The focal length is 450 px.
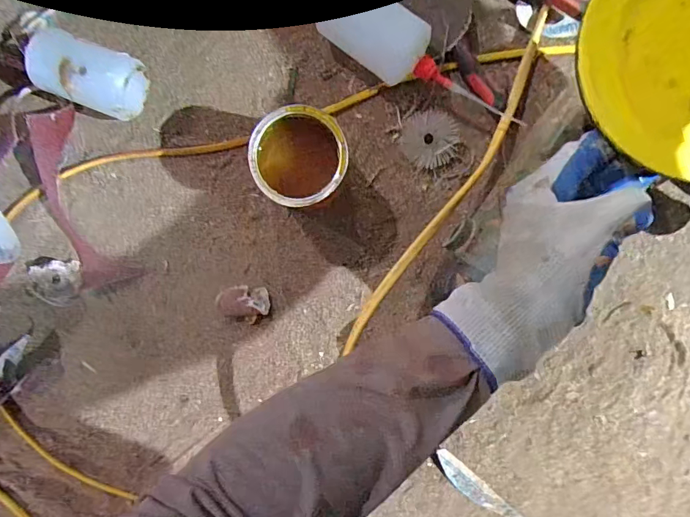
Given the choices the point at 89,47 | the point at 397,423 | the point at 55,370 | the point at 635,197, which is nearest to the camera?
the point at 397,423

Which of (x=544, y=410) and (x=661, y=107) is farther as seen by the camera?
(x=544, y=410)

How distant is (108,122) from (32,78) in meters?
0.066

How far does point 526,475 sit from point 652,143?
0.299 metres

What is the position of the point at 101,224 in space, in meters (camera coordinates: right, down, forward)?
(-0.228, -0.032, 0.410)

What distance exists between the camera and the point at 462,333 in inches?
9.81

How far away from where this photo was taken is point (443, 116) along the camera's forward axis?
40.3cm

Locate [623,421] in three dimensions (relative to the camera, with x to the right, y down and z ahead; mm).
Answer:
(244, 144, 413)

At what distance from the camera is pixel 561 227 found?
0.257m

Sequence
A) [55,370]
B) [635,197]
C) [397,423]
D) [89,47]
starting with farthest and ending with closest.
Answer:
[55,370] → [89,47] → [635,197] → [397,423]

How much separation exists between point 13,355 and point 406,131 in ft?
1.379

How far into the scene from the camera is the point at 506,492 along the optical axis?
419 mm

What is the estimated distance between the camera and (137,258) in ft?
1.338

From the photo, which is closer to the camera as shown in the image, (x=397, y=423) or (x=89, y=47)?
(x=397, y=423)

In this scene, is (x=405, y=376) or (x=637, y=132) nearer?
(x=405, y=376)

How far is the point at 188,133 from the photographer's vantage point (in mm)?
410

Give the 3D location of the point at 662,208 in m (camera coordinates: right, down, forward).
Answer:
(0.274, -0.043, 0.408)

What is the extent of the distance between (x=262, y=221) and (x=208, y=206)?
2.03 inches

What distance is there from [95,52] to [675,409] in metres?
0.586

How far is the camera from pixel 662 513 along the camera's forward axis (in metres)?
0.421

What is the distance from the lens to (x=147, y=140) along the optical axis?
410 mm

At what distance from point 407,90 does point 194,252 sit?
0.793 feet

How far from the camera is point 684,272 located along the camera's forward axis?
41.3cm
